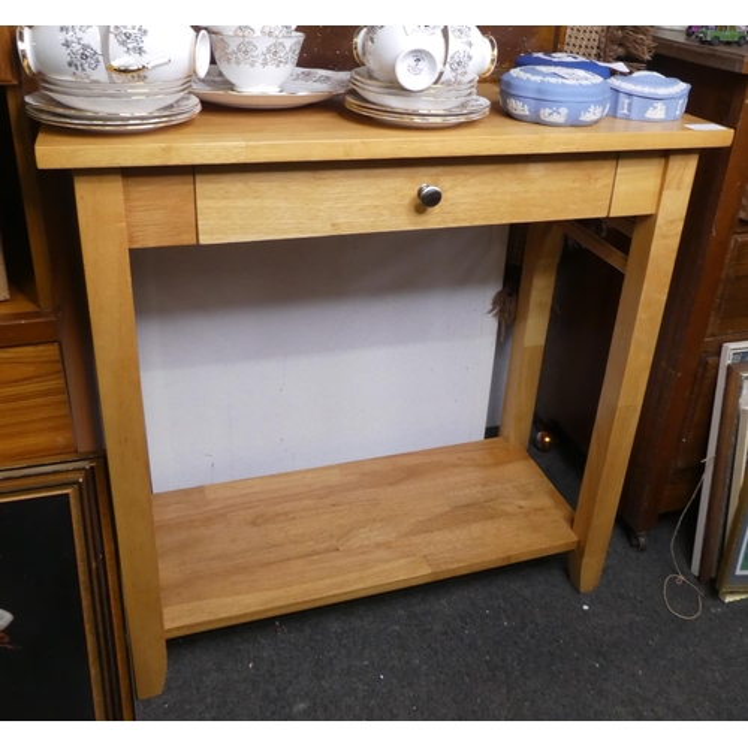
the blue jasperware trinket box at [554, 94] maximum length ... 0.13 metres
